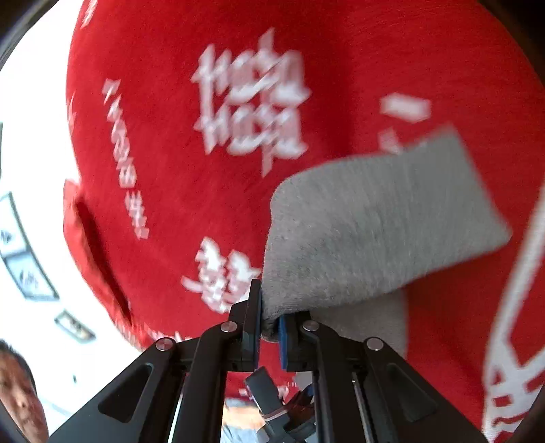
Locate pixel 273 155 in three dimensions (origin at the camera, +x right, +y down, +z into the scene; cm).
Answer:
(0.8, -10.2, 26.7)

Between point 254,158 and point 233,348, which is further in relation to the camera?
point 254,158

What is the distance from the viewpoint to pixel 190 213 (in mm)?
346

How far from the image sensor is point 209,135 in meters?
0.263

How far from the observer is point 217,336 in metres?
0.068

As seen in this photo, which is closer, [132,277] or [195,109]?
[195,109]

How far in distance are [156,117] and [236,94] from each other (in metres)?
0.136

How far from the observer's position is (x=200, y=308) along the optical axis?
1.599 ft

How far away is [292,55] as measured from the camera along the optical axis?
0.591 ft

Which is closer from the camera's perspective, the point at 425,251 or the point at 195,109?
the point at 425,251

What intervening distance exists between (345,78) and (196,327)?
659 mm

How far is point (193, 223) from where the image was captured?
0.355 m

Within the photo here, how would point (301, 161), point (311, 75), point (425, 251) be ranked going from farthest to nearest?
point (301, 161)
point (311, 75)
point (425, 251)

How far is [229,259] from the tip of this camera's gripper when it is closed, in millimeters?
260

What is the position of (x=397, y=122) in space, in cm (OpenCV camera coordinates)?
(11.9, -10.0, 14.6)

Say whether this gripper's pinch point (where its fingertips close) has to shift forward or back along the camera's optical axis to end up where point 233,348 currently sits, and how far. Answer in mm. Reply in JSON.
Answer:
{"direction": "back", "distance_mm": 61}

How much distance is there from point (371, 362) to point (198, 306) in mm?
502

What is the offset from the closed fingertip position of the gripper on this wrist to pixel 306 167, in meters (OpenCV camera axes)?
(0.051, -0.123, 0.137)

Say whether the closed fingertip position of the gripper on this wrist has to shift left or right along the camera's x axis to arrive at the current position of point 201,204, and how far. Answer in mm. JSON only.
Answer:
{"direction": "left", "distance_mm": 110}

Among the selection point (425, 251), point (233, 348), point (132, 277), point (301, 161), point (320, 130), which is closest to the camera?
point (233, 348)

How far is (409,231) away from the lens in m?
0.118

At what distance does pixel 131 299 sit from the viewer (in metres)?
0.533

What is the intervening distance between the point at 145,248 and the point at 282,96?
40.6cm

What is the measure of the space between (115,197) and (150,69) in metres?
0.262

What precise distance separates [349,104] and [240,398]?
1.390 metres

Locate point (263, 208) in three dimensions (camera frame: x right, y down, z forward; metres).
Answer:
(-0.006, -0.035, 0.315)

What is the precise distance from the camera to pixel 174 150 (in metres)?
0.286
